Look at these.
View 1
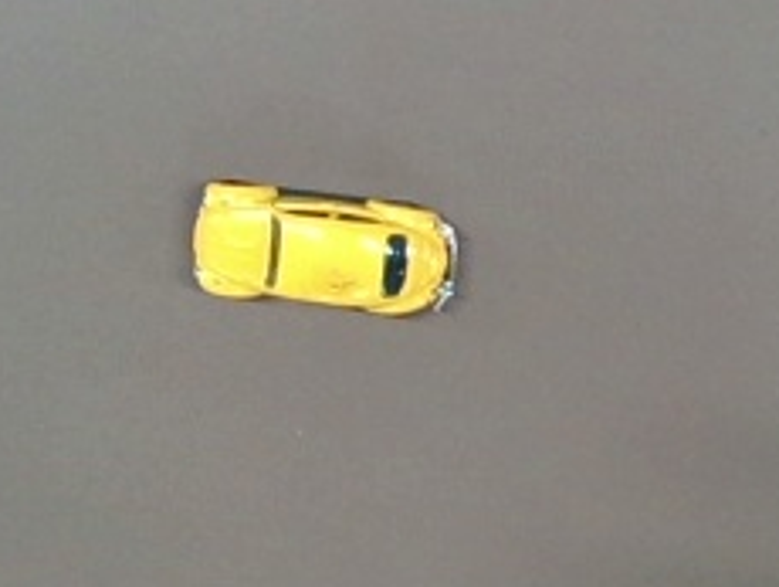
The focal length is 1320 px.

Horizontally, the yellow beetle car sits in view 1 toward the left.
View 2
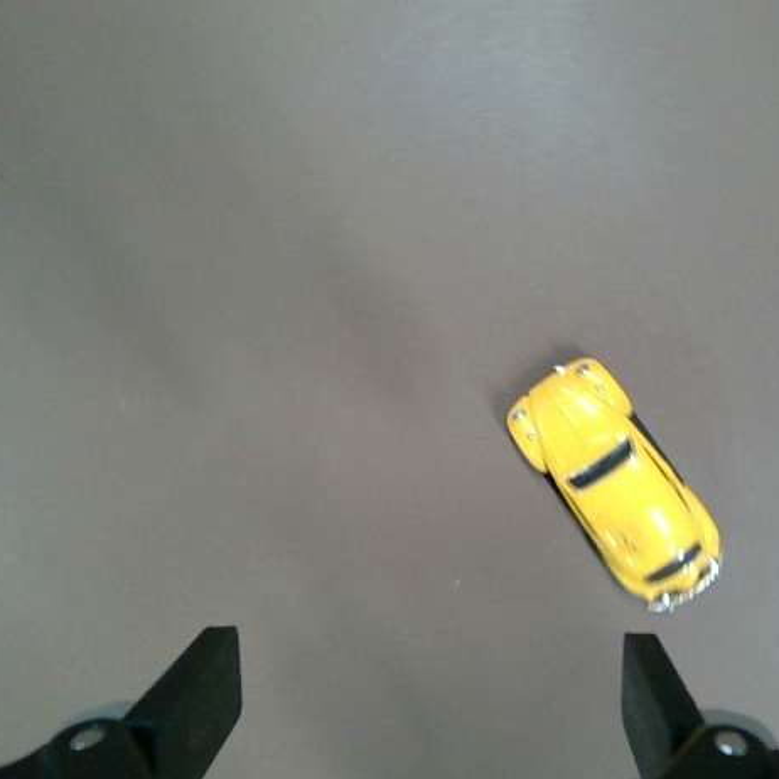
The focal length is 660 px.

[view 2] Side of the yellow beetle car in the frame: right.
